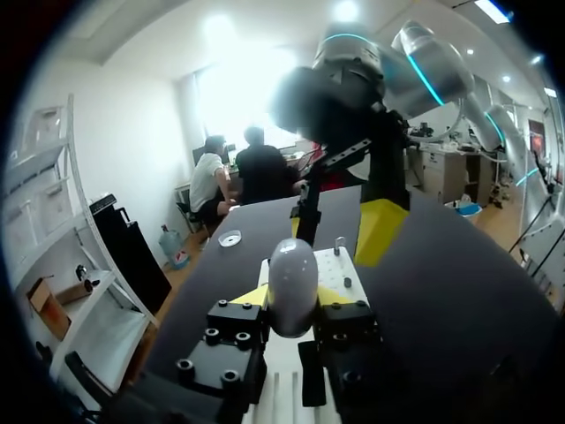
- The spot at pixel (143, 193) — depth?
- In camera coordinates, the spot at pixel (143, 193) has a depth of 1.56 metres.
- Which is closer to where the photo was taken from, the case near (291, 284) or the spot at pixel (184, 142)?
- Measured from the camera, the closer of the case near (291, 284) and the spot at pixel (184, 142) is the case near (291, 284).
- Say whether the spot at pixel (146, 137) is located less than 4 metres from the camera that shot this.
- yes
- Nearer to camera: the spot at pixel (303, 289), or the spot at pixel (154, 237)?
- From the camera's viewpoint, the closer of the spot at pixel (303, 289) and the spot at pixel (154, 237) is the spot at pixel (303, 289).
